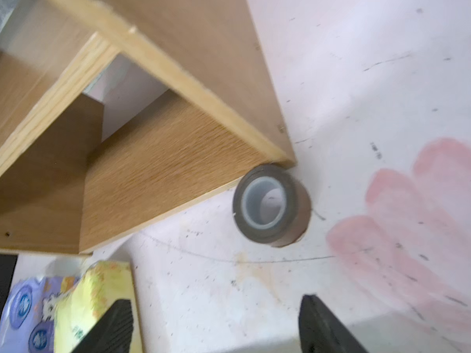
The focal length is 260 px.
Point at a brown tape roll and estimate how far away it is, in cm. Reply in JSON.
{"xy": [270, 200], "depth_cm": 22.2}
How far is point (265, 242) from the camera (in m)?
0.192
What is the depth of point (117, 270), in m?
0.285
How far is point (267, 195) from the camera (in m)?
0.223
